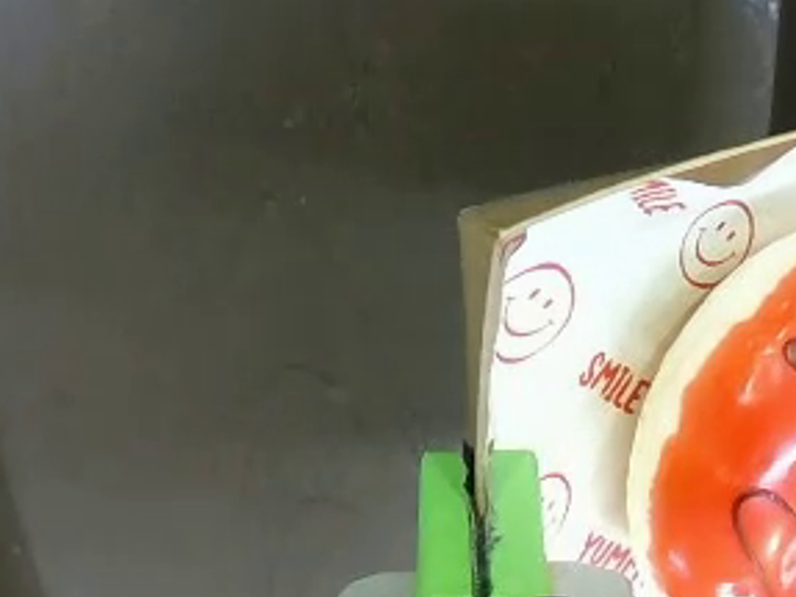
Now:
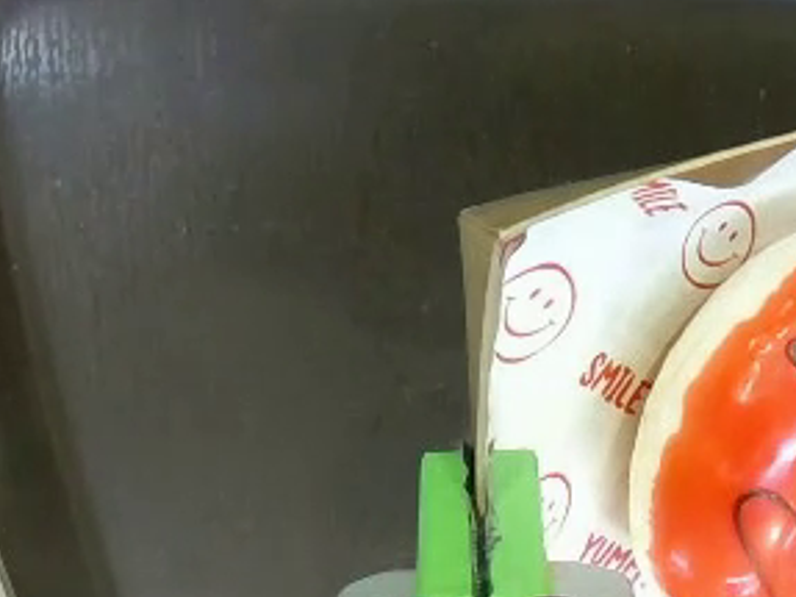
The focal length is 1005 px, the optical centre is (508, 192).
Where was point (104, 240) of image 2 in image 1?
out of view
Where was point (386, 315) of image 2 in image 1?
[248, 132]
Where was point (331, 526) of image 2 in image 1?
[195, 350]
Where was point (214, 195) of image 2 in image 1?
[90, 15]
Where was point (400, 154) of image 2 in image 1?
out of view
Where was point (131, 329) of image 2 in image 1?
[8, 150]
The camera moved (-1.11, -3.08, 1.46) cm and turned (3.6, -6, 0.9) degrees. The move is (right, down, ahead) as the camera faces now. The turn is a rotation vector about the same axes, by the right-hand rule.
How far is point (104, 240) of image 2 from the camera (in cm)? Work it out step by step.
Same point in image 1: out of view, so can't triangulate
Depth: about 25.6 cm
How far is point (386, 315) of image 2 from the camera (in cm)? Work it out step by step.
Same point in image 1: (248, 132)
Lens distortion: small
Corrected for the turn = (248, 132) rotated by (-3.6, 6, -0.9) degrees = (358, 199)
Parallax in y = 199 - 315 = -116 px
Pixels from centre = 199 - 192 = 7 px
Depth = (focal length * move down - pixels from centre * move ahead) / parallax = (1005 * (-3.08) - 7 * 1.46) / (-116) = (-3095.4 - 10.22) / (-116) = -3105.62 / (-116) = 26.8 cm
